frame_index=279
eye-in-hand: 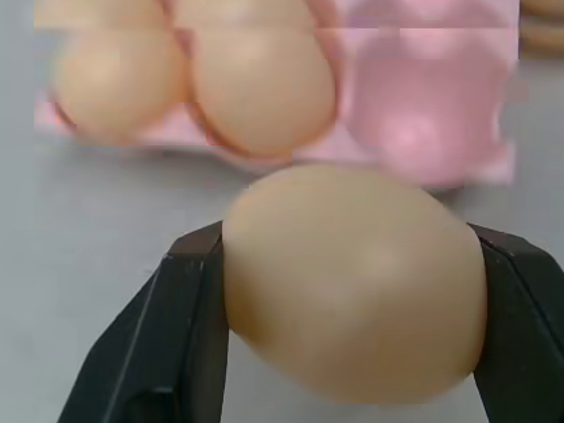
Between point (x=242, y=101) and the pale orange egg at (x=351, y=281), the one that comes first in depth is the pale orange egg at (x=351, y=281).
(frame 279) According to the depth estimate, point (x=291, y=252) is 0.08 meters from the camera.
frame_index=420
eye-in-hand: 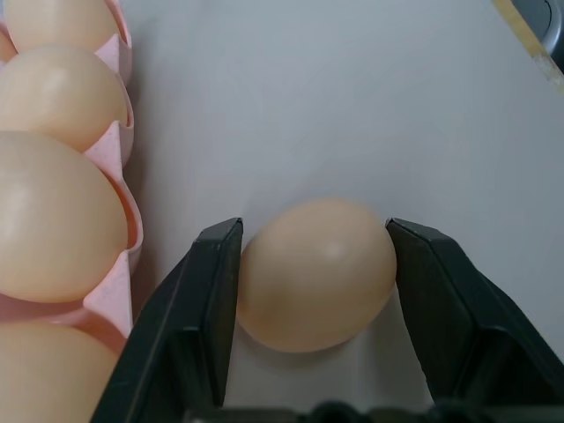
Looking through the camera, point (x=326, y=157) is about 0.13 meters away.
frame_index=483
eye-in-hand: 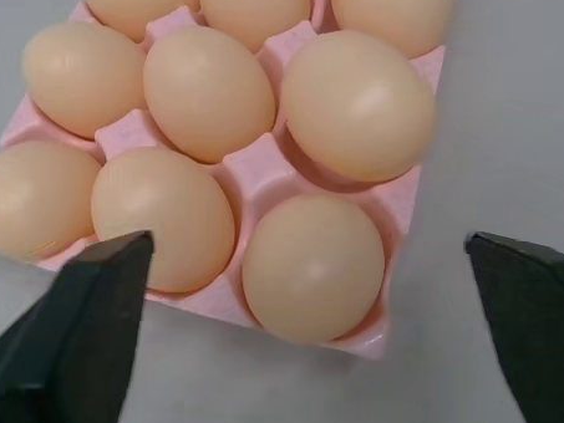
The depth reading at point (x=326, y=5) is 0.17 meters.
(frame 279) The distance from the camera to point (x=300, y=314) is 0.08 meters.
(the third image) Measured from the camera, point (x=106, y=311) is 0.07 meters away.
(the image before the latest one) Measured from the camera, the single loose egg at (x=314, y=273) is 0.08 meters away.
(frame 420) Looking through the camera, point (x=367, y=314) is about 0.09 meters away.
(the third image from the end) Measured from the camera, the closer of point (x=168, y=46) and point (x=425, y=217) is point (x=425, y=217).
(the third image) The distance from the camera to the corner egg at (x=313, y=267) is 0.11 meters.
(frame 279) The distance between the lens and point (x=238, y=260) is 0.09 meters.
